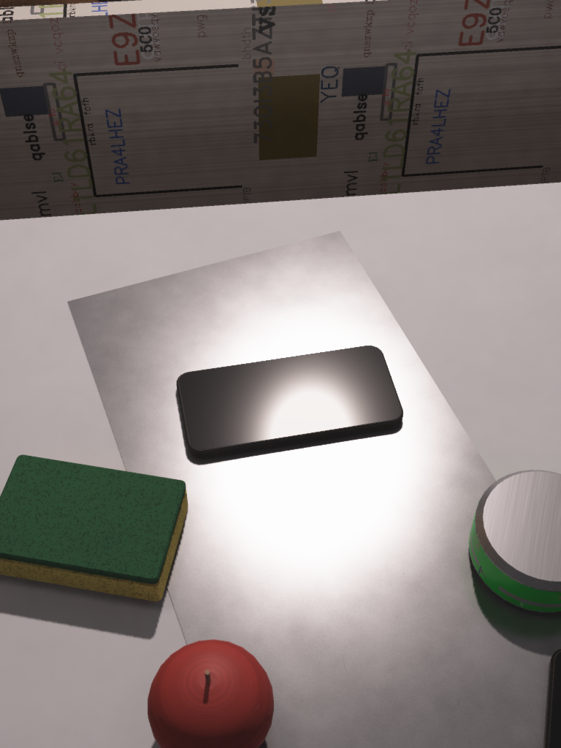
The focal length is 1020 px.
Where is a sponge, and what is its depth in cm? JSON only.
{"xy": [90, 527], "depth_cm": 61.7}
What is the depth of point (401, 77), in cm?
89.9
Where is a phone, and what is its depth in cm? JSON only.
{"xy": [287, 401], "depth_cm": 70.6}
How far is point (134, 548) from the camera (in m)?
0.61
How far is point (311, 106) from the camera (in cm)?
91.2
